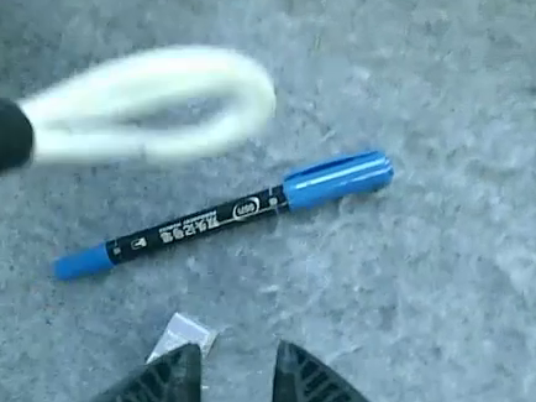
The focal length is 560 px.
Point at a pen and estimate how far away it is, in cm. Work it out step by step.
Pixel: (366, 172)
Opposite edges: (54, 263), (390, 163)
Size in the image = sqrt((390 - 54)**2 + (263 - 163)**2) = 351 px
Real size ~ 14.2 cm
Depth = focal length * real size / size in the image = 560 * 14.2 / 351 = 22.7 cm
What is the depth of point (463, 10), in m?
0.219
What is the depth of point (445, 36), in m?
0.219
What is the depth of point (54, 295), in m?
0.239
